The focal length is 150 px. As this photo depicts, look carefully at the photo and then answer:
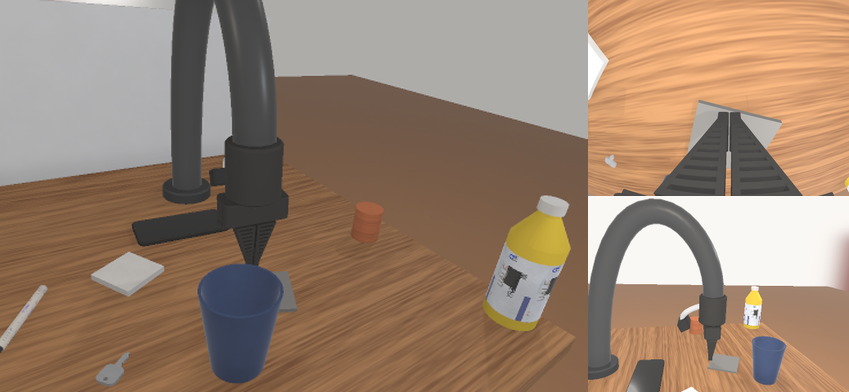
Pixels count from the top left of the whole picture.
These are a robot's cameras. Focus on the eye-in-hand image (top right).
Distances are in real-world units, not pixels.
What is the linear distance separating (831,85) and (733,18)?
0.354ft

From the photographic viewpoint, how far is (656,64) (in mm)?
112

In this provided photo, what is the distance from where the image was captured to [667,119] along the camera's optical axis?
13.7 cm

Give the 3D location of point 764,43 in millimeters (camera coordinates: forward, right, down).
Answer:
(101, 34, -40)

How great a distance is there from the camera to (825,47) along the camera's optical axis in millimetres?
97

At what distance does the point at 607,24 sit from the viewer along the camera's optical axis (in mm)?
95

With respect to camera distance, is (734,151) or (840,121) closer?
(734,151)

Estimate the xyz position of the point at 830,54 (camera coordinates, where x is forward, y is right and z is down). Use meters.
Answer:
(0.100, 0.096, -0.037)

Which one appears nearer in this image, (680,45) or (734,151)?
(734,151)

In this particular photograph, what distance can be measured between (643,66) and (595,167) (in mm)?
274

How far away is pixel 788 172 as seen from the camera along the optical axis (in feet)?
0.574

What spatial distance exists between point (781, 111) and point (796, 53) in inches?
2.15

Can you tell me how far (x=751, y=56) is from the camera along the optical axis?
0.106 metres

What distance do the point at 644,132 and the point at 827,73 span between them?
193 mm

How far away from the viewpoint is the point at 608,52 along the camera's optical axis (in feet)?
0.351

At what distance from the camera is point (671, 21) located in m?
0.096
